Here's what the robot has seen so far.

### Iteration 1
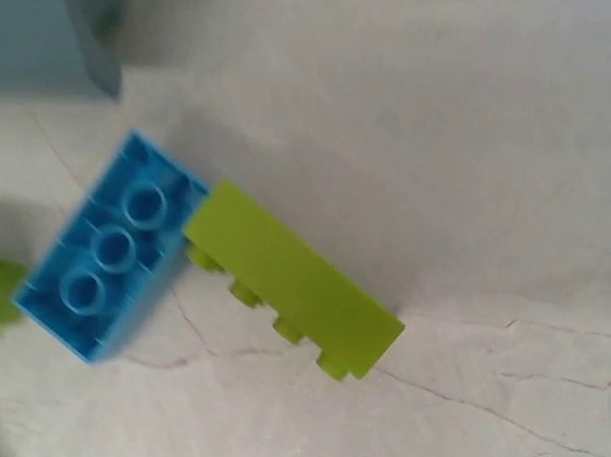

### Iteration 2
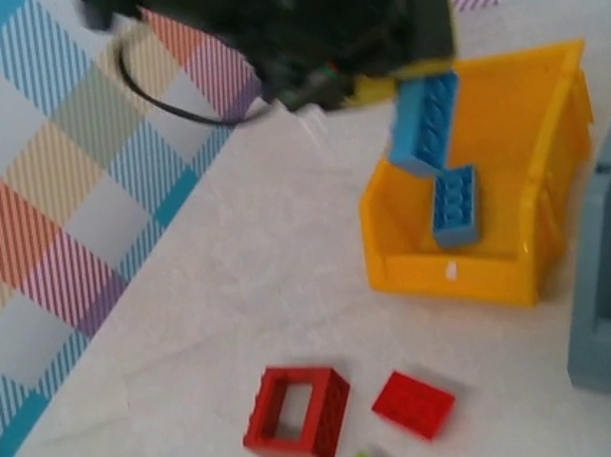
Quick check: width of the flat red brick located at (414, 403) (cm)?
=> 3.2 centimeters.
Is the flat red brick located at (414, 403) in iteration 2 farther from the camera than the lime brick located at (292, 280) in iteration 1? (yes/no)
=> Yes.
